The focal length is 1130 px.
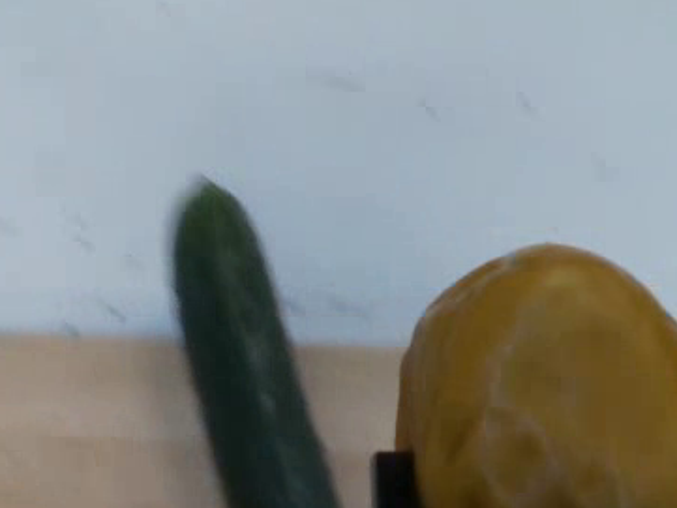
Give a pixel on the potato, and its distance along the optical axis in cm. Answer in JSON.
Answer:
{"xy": [561, 458], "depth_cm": 15.0}

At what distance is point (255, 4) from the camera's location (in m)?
0.570

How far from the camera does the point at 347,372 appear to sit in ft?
1.482

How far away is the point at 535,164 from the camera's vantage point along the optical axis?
0.491 meters

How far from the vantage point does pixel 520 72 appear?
0.520m

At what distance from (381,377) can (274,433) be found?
62 millimetres

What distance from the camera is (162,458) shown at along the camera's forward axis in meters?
0.443

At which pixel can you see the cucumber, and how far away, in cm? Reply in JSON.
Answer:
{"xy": [246, 381], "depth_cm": 41.1}

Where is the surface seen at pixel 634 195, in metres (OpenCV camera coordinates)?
(0.123, -0.024, 0.474)

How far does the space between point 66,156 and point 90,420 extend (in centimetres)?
14.1

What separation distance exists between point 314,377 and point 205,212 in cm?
7.9

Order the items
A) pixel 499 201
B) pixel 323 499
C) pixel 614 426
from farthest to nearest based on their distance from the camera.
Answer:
1. pixel 499 201
2. pixel 323 499
3. pixel 614 426

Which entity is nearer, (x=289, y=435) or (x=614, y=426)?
(x=614, y=426)

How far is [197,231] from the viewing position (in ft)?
1.421

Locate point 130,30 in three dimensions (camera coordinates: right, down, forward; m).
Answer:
(-0.104, -0.111, 0.574)

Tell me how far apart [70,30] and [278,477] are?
11.43 inches

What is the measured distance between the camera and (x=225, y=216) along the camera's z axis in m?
0.437

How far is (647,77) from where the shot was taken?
0.506 meters
